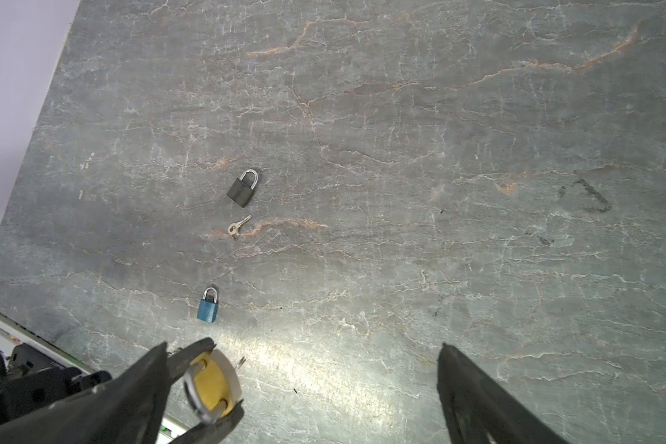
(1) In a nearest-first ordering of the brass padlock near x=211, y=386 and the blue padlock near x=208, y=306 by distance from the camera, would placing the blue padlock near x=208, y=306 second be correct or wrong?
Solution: correct
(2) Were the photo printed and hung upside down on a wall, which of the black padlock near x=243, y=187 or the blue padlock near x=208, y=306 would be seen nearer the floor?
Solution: the black padlock
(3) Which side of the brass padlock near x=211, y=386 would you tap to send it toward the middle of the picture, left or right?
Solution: left
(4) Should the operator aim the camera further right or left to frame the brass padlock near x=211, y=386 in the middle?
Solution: left
